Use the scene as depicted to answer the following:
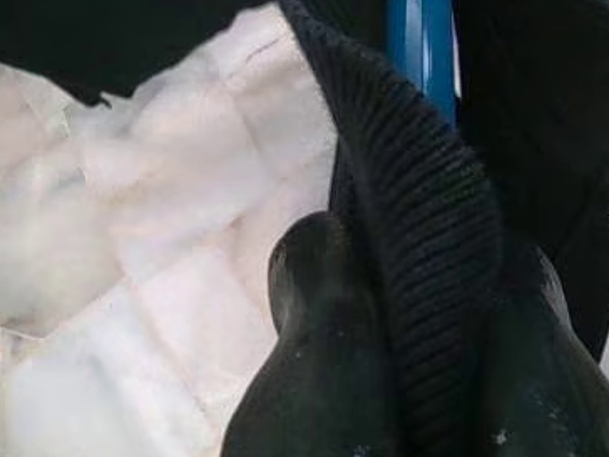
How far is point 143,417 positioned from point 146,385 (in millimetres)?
43

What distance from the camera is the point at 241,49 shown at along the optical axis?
1.023 m

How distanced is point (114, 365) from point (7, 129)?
0.488 metres

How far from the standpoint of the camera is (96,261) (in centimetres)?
103.7

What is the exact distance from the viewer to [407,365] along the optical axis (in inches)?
2.41

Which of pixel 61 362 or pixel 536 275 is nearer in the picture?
pixel 536 275

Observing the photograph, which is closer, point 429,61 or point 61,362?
point 429,61

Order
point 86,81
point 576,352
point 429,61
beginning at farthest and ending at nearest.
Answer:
point 86,81 > point 429,61 > point 576,352

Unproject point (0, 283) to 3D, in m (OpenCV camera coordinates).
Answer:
(-0.484, 0.089, 1.105)

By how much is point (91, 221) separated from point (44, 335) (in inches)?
7.28

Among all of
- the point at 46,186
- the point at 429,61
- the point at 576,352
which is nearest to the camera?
the point at 576,352

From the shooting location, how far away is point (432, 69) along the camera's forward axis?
0.089 m

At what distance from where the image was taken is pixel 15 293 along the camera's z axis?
108.7 centimetres

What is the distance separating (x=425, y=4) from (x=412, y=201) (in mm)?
39

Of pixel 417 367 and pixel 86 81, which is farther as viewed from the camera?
pixel 86 81

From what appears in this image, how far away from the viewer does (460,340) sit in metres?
0.061

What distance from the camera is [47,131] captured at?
45.26 inches

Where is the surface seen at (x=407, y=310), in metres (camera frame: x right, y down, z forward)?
(0.010, 0.008, 0.063)

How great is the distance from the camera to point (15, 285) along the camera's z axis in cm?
109.0

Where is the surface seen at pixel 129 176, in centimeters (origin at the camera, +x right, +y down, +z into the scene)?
(-26.6, -7.9, 105.1)

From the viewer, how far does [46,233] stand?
1094 millimetres

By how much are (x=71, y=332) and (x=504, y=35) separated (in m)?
1.007

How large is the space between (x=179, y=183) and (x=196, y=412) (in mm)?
331
